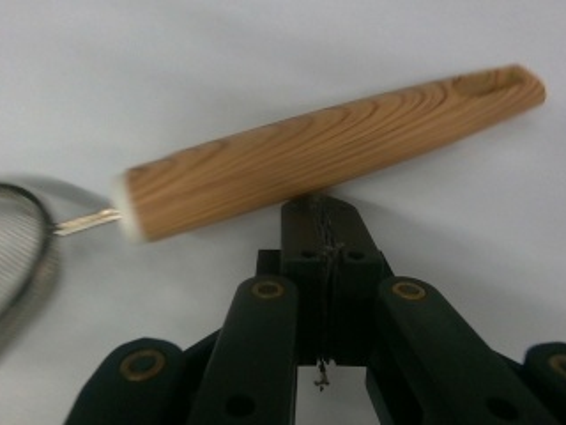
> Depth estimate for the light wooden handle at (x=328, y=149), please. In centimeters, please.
10.9 cm
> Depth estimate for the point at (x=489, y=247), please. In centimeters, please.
11.5 cm
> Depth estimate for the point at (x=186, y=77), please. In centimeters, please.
12.5 cm
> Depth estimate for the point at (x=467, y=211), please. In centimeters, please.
11.7 cm
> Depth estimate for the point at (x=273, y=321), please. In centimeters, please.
6.3 cm
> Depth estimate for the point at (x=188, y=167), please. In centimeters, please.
10.6 cm
